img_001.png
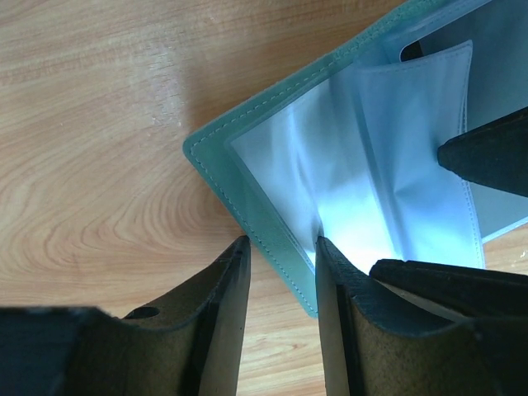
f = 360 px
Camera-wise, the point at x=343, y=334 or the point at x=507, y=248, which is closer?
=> the point at x=343, y=334
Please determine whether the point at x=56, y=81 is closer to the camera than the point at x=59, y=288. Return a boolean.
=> true
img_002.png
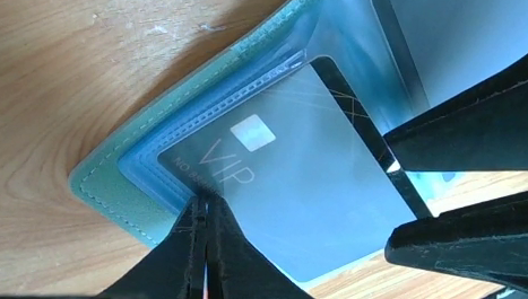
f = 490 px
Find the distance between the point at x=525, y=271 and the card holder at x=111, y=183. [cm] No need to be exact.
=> 11 centimeters
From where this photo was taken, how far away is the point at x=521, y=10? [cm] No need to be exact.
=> 17 centimeters
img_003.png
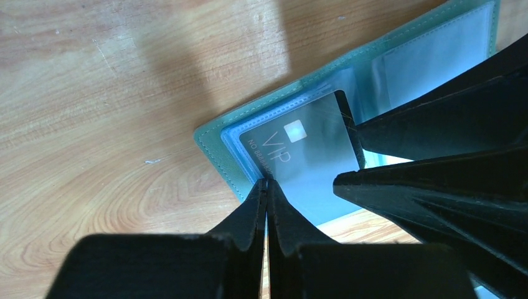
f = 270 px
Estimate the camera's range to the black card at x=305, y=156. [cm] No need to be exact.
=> 14 centimeters
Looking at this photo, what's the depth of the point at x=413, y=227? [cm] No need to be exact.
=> 12 centimeters
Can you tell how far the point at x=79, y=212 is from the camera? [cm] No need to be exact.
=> 14 centimeters
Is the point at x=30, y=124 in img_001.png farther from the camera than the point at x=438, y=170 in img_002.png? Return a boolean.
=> false
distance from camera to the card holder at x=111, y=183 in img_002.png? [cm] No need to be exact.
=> 13 centimeters
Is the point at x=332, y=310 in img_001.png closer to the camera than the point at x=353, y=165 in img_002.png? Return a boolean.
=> true
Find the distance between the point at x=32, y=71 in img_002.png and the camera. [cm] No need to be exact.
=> 11 centimeters
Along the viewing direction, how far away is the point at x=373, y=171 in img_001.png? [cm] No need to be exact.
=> 13 centimeters
